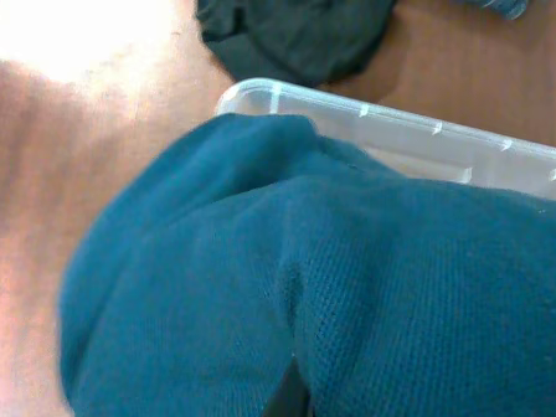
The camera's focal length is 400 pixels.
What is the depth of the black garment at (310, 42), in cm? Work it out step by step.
Actual size ≈ 17.0 cm
Opposite edges: (205, 42), (379, 42)
Size in pixels = 379 - 205 = 174 px
Depth = focal length × actual size / size in pixels = 400 × 17.0 / 174 = 39.1 cm
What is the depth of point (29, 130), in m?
0.35
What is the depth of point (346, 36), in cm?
38.5
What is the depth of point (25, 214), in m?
0.33
